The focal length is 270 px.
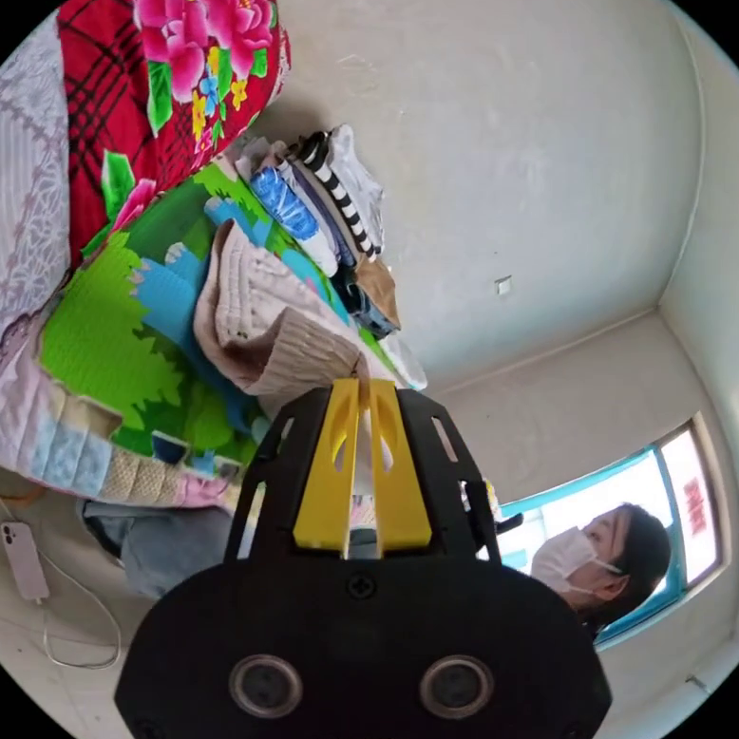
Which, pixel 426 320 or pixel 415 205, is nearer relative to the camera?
pixel 415 205

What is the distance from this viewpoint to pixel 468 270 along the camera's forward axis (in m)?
1.370

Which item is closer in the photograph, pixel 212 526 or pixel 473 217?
pixel 212 526

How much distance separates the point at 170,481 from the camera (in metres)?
0.233

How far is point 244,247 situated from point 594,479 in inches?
109.40

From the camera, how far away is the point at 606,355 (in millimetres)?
1887

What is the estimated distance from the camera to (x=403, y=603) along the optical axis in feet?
0.135

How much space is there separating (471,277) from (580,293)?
1.005 m

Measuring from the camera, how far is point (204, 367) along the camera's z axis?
311mm

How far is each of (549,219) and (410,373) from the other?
1.150 m

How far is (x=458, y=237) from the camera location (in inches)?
47.07

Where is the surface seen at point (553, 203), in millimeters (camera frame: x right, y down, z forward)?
(945, -855, 1029)

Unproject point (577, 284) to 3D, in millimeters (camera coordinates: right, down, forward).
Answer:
(1485, -610, 1512)

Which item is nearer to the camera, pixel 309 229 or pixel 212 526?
pixel 212 526

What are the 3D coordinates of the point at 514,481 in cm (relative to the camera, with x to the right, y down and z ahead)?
(117.5, 89.6, 187.0)

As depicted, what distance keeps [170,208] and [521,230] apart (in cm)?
148.7

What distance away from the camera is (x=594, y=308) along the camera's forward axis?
173.5 centimetres

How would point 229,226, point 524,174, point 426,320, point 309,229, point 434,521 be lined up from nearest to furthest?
point 434,521 → point 229,226 → point 309,229 → point 524,174 → point 426,320

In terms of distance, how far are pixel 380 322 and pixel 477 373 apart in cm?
157.9

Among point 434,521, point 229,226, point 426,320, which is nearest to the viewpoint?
point 434,521

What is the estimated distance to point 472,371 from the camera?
2284 mm

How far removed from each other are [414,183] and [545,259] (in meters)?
0.950

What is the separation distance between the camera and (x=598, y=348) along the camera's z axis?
194.7 centimetres
